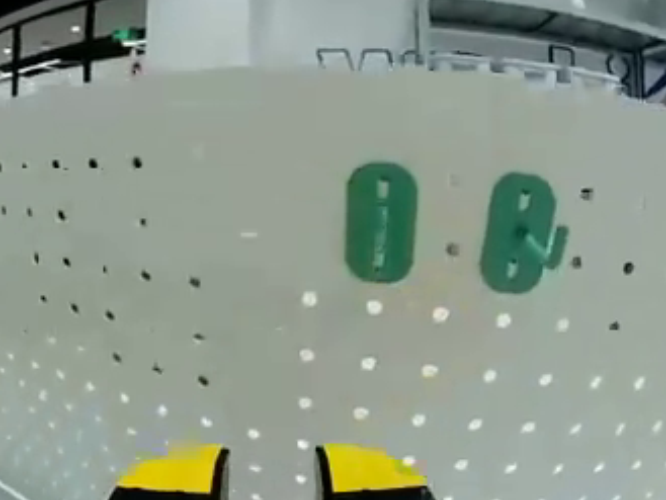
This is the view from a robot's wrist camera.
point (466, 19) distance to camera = 197.8 centimeters
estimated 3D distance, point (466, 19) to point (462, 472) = 233.5 centimeters
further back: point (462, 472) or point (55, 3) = point (55, 3)
